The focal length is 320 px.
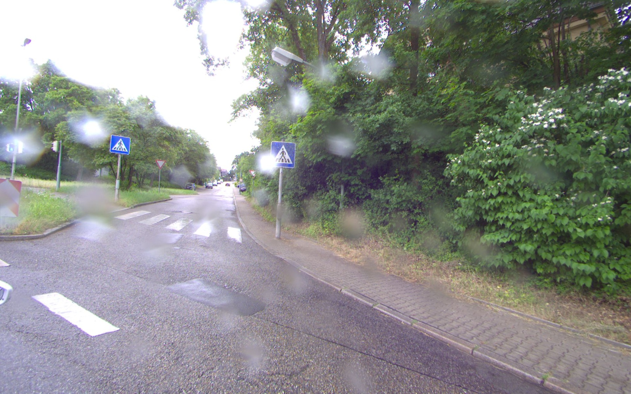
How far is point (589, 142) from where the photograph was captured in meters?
5.34

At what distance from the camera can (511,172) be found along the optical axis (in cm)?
590

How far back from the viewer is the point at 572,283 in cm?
553

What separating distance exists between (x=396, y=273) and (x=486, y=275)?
1.80 metres

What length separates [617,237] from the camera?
5091 mm

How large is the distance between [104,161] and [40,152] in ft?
108

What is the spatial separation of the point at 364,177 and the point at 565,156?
19.9 ft

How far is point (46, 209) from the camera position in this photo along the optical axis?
871cm

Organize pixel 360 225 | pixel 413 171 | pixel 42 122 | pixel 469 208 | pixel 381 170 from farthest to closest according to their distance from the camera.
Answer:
pixel 42 122
pixel 381 170
pixel 360 225
pixel 413 171
pixel 469 208

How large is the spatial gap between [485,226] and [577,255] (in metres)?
1.79

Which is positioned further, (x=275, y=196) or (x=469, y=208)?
(x=275, y=196)

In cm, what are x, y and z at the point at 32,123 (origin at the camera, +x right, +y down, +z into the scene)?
(-3141, -877, 3584)

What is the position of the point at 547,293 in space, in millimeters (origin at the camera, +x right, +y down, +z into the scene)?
(4011, 1468, 5645)

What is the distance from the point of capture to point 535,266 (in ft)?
19.3

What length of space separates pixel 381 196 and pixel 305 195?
6.28 meters

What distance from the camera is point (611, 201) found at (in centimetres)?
465

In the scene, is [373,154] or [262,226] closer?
[373,154]

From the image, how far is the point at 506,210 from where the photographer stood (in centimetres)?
588

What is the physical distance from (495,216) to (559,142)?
1.58 meters

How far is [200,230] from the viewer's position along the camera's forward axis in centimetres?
1132

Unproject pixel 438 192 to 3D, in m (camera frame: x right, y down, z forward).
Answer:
(3.11, -0.32, 8.31)

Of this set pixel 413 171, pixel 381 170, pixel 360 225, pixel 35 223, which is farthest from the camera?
pixel 381 170
